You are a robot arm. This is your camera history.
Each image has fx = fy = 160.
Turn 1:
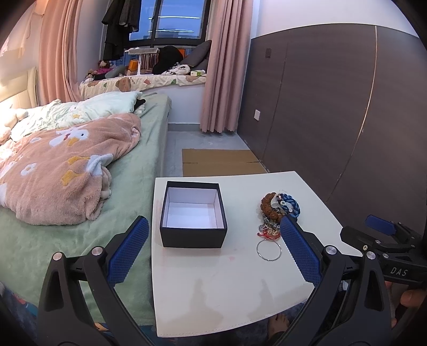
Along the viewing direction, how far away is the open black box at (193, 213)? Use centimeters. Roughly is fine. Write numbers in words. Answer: Thirty-four centimetres.
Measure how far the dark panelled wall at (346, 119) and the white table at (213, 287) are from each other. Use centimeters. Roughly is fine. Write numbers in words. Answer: Eighty-six centimetres.
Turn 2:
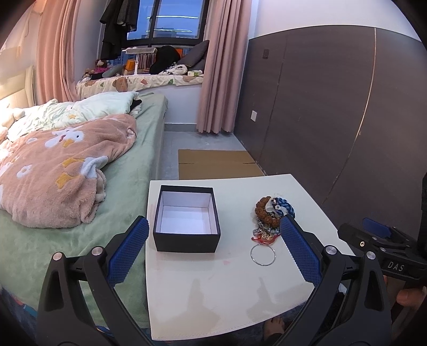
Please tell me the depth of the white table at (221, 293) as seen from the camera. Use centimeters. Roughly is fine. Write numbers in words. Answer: Twenty-one centimetres.
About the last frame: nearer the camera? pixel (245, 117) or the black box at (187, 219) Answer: The black box at (187, 219).
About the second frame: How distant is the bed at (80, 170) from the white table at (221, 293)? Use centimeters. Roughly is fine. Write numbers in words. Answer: Thirty-nine centimetres.
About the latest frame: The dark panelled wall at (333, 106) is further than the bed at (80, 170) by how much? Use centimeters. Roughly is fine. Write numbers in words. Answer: Thirty-three centimetres.
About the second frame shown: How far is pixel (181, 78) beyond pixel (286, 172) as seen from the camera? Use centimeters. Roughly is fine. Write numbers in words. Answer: Forty-nine centimetres.
